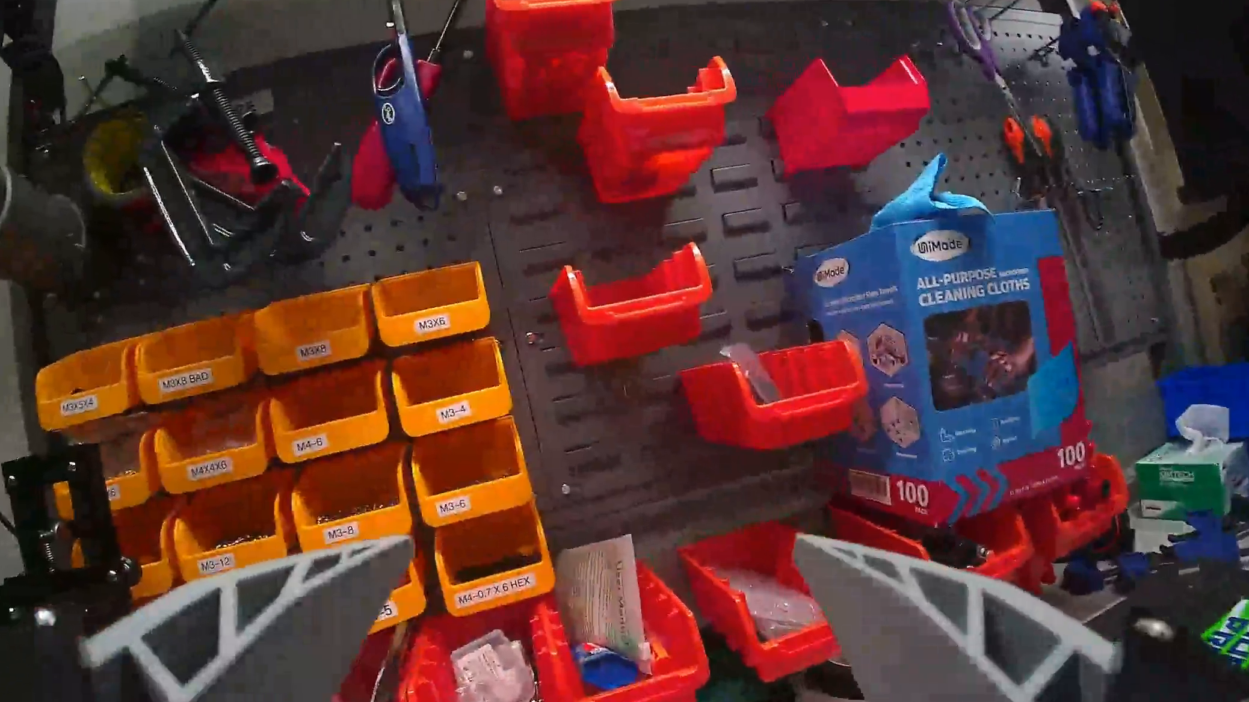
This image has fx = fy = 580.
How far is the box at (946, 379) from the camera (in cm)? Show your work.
Actual span ≈ 23.3 cm
Edges: (920, 219), (968, 515)
Span in pixels = √((968 - 920)² + (515 - 219)²) = 300 px
Distance = focal length · actual span / span in pixels = 580 · 23.3 / 300 = 45.0 cm
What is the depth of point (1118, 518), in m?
0.572
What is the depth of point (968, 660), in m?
0.065
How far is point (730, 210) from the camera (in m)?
0.614
